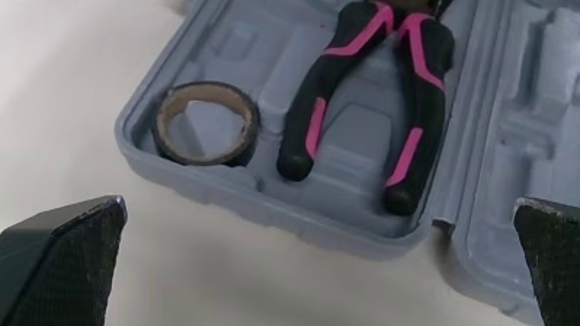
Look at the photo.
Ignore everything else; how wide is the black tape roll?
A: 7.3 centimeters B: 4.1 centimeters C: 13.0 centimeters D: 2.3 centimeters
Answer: B
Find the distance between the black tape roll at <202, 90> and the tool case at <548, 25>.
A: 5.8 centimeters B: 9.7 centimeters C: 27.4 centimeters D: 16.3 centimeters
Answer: D
